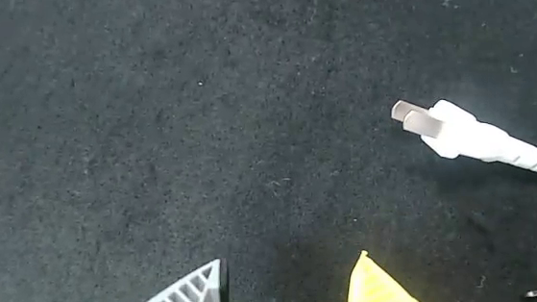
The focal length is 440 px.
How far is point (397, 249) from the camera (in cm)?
15.3
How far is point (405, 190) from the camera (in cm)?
15.4
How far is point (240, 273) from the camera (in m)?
0.155
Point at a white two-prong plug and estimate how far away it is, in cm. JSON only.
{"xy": [469, 136], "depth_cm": 14.3}
